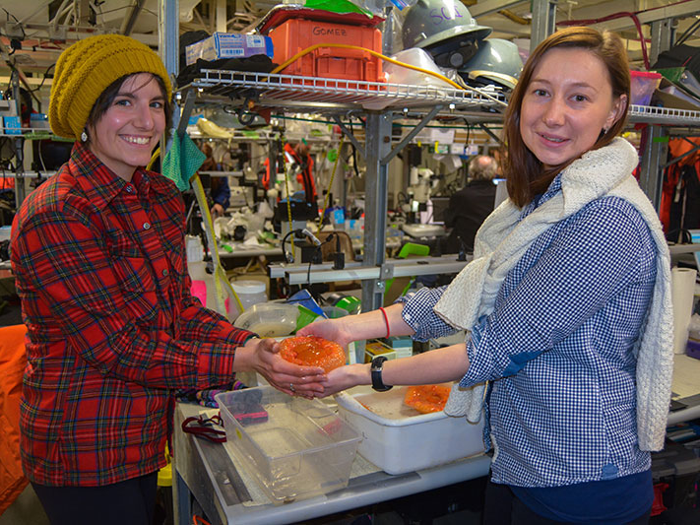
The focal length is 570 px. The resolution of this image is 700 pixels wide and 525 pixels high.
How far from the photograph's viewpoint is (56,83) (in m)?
1.54

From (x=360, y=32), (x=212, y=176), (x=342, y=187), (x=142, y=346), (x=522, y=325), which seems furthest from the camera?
(x=342, y=187)

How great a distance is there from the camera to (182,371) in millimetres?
1570

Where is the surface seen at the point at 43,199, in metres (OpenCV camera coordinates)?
(-0.78, -0.16, 1.44)

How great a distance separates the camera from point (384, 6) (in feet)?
7.51

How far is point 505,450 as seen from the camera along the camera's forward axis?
148 centimetres

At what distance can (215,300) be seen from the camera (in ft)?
8.49

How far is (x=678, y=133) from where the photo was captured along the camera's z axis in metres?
3.89

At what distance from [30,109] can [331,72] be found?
405 centimetres

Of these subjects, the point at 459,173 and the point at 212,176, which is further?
the point at 459,173

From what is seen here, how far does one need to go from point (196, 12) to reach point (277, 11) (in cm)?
404

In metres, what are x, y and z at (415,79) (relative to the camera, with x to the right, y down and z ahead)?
(0.25, -0.71, 2.19)

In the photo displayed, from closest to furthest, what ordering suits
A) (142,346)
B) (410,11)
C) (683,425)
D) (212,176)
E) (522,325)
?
1. (522,325)
2. (142,346)
3. (410,11)
4. (683,425)
5. (212,176)

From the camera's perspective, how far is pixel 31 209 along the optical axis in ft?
4.72

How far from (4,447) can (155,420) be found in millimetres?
969

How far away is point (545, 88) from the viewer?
145 centimetres

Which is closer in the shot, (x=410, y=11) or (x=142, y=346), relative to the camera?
(x=142, y=346)

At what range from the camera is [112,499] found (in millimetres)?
1566

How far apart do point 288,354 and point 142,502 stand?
0.59 metres

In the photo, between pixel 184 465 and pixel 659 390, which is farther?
pixel 184 465

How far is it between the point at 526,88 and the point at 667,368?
0.80 m

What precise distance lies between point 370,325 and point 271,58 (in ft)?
3.16

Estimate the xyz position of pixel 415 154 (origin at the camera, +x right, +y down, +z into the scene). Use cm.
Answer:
(94, -154, 806)
